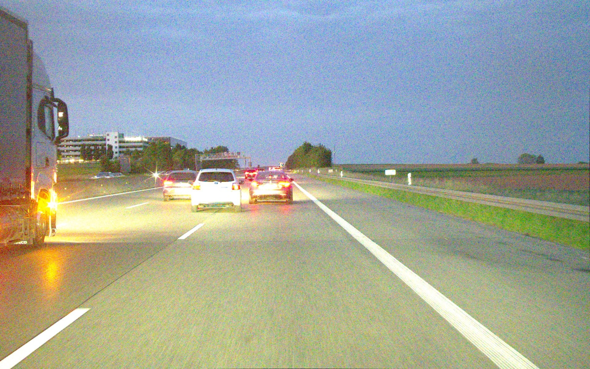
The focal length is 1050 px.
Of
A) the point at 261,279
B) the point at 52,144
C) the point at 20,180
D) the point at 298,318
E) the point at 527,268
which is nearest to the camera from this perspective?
the point at 298,318

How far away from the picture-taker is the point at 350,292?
42.1ft

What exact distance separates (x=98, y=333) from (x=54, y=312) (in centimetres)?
162

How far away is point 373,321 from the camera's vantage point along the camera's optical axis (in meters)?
10.4

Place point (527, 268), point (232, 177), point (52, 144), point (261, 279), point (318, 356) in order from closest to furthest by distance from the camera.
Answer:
point (318, 356)
point (261, 279)
point (527, 268)
point (52, 144)
point (232, 177)

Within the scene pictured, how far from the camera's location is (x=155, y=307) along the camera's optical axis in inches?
444

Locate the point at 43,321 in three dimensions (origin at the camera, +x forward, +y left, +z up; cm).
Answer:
(1040, 247, -138)

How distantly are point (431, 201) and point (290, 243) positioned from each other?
21.6 meters

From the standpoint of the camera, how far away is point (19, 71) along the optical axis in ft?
57.1

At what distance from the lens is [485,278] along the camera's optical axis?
1442 centimetres

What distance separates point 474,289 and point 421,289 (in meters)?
0.66

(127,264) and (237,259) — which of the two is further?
(237,259)

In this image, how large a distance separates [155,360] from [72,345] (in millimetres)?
971

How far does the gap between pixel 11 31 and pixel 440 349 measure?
398 inches

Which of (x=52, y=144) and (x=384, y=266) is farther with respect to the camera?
(x=52, y=144)

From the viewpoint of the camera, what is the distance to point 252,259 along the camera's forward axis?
17.3m

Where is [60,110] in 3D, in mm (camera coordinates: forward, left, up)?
(19052, 4212, 1263)

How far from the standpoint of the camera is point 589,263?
17.0 meters

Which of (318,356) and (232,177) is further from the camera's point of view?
(232,177)

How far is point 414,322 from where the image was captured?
1039cm

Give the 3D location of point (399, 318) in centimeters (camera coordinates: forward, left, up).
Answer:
(1064, -107, -138)

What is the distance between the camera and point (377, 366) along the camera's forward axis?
8095 mm

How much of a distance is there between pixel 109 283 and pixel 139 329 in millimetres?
3882
